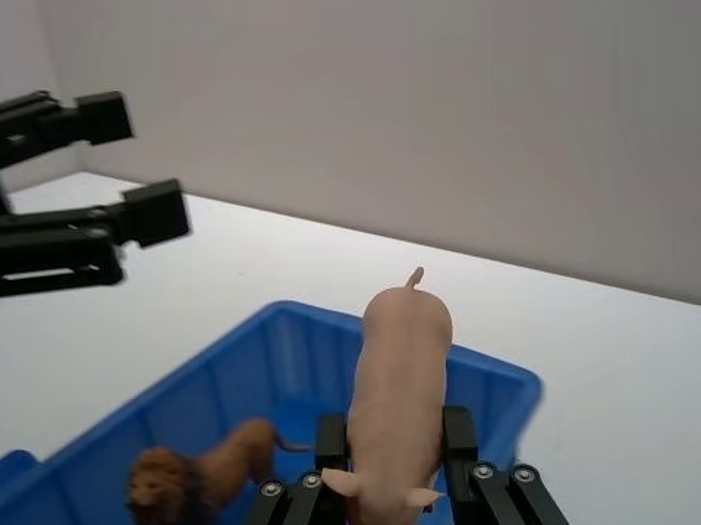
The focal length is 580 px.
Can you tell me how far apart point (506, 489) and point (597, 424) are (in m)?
0.258

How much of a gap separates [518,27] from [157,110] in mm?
465

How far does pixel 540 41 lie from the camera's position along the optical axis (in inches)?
18.43

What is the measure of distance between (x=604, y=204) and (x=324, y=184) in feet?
0.983

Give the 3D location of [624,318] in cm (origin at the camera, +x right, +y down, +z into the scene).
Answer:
(22.1, 4.6, 45.5)

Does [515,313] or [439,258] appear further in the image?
[439,258]

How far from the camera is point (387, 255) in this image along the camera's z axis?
23.01 inches

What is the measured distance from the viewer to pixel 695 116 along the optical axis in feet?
1.388

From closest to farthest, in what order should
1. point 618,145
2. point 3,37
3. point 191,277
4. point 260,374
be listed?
point 260,374
point 618,145
point 191,277
point 3,37

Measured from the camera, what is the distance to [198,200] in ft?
2.460

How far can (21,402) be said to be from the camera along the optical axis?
0.421 metres

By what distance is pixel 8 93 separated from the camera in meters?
0.752

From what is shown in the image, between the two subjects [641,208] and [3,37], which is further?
[3,37]

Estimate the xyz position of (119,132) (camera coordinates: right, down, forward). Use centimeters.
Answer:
(-9.8, -5.5, 25.1)

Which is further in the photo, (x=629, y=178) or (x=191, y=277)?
(x=191, y=277)

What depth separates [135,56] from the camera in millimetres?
721

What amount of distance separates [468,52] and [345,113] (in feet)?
0.480

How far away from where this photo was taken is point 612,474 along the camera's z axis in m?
0.323

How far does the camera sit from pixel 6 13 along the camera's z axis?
726 mm

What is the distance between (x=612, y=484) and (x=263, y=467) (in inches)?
7.74

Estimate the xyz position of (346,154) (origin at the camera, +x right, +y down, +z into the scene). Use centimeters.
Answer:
(-0.3, -11.4, 62.0)

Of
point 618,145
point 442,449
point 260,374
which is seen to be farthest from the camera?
point 618,145

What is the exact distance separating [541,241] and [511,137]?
101 mm
